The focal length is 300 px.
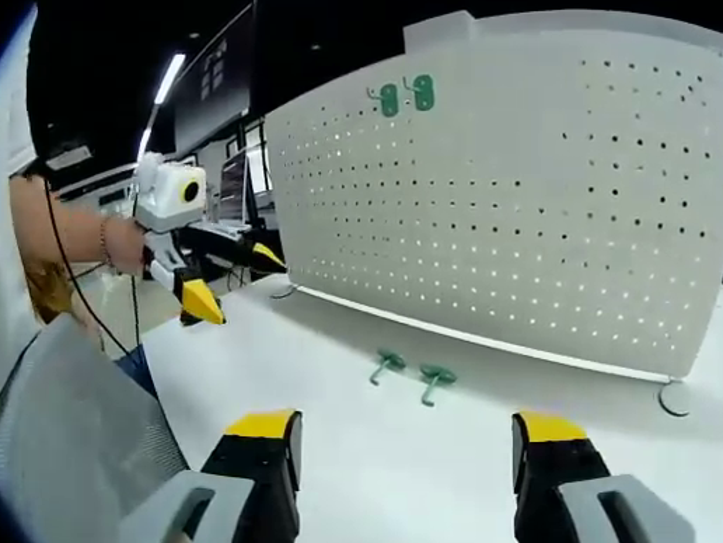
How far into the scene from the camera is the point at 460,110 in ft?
0.91

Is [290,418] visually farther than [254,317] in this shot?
No

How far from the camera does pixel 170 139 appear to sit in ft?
13.16

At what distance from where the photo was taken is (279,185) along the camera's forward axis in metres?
0.56

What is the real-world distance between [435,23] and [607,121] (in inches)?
123.98

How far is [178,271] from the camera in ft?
0.77

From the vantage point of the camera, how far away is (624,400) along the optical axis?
0.642 ft

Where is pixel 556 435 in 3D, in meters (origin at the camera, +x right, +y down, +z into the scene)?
(0.059, 0.052, 0.067)

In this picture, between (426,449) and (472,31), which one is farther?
(472,31)

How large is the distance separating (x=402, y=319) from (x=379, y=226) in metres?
0.14

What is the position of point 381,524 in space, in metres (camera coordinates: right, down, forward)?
(0.007, 0.187, 0.161)

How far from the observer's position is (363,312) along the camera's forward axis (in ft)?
1.63

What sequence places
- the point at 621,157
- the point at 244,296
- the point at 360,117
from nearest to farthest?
the point at 621,157 → the point at 360,117 → the point at 244,296

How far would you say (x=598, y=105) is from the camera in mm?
175

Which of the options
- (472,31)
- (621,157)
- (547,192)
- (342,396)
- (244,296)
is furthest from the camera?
(472,31)

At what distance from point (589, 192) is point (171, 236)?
42.3cm

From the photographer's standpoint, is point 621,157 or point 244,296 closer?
point 621,157

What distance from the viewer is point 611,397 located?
0.21 meters

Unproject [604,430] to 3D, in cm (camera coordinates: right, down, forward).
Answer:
(22.1, 15.1, 17.7)

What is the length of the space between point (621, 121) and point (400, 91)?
255 millimetres

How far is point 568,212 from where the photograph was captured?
23.5 centimetres

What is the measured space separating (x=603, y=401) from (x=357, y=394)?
270mm

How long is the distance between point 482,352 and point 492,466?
0.17 meters
